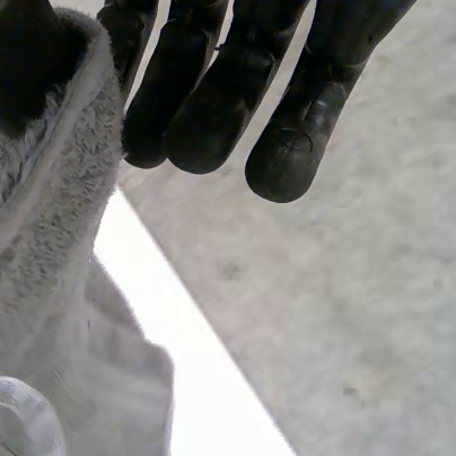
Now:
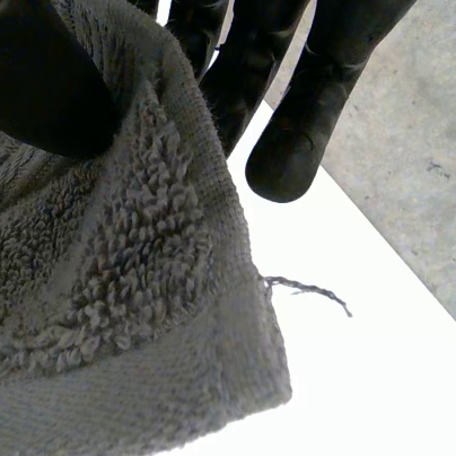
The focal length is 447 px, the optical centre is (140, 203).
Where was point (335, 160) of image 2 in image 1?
[254, 367]
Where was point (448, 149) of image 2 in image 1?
[363, 375]
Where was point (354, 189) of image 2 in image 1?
[272, 401]
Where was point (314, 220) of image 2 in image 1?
[226, 444]
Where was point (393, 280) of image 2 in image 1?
out of view
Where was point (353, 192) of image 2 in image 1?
[270, 405]
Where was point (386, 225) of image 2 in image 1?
[303, 447]
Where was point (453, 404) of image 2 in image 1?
out of view
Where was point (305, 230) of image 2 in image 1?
out of view
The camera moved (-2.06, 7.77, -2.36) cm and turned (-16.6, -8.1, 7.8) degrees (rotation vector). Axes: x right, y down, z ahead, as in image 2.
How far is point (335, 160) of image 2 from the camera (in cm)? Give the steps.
Same point in image 1: (254, 367)
Lens distortion: small
With the camera's turn undone = (254, 367) rotated by (16.6, 8.1, -7.8) degrees = (329, 215)
Shift in y = 215 - 160 = 55 px
Pixels from centre = 215 - 203 = 12 px
Depth = (focal length * move down - pixels from centre * move ahead) / shift = (447 * 7.77 - 12 * (-2.36)) / 55 = (3473.19 - (-28.32)) / 55 = 3501.51 / 55 = 63.7 cm
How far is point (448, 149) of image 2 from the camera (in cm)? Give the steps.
Same point in image 1: (363, 375)
Lens distortion: too large to triangulate
Depth by eye ≈ 54.5 cm
